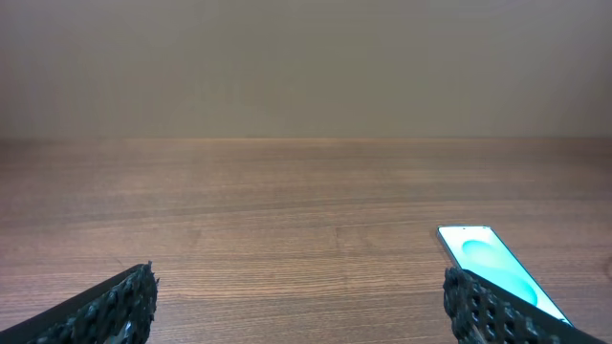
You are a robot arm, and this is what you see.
Q1. Going 13cm along the direction the fingers point: short of the phone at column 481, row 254 still? Return a boolean.
A1. true

Q2. am i left of the phone
Return a boolean.
A2. true

